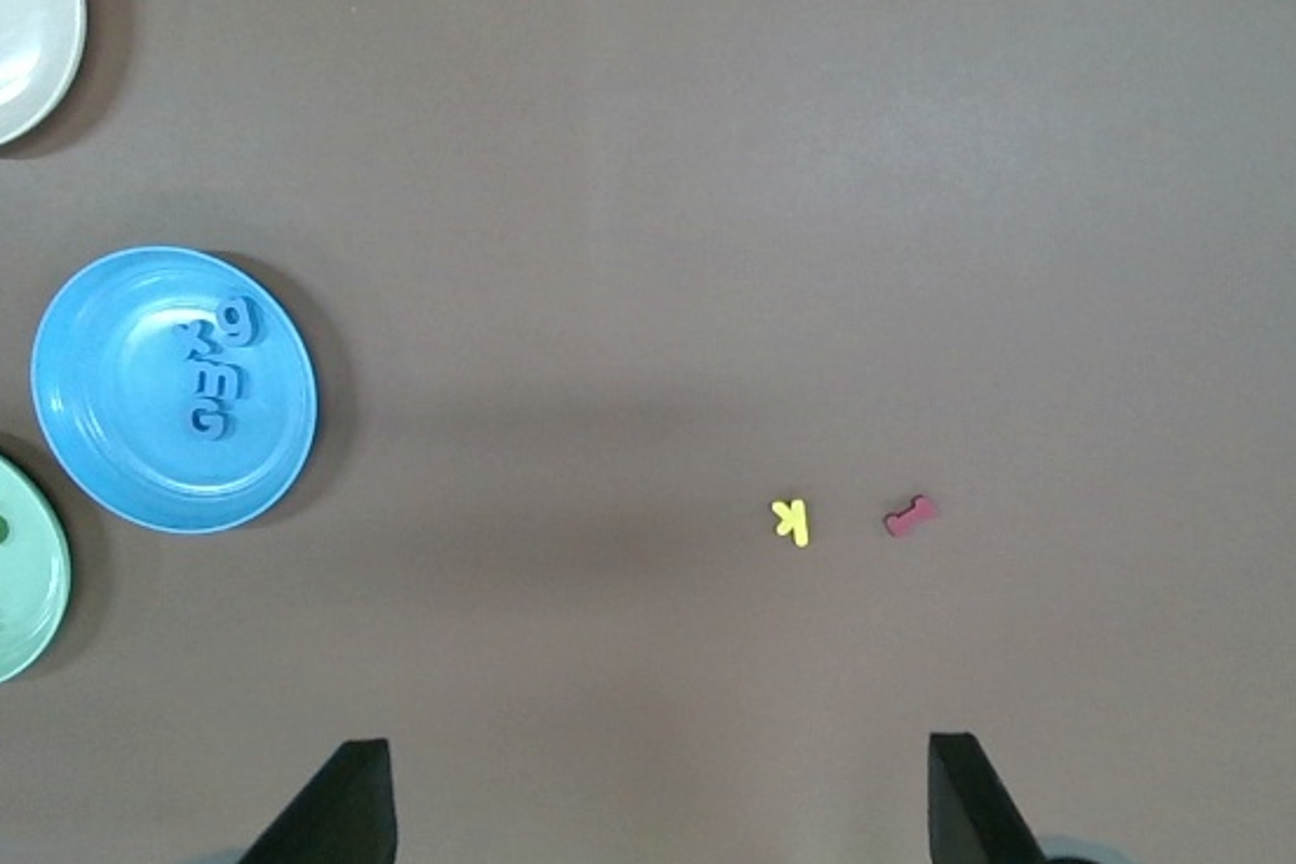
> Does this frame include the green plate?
Yes.
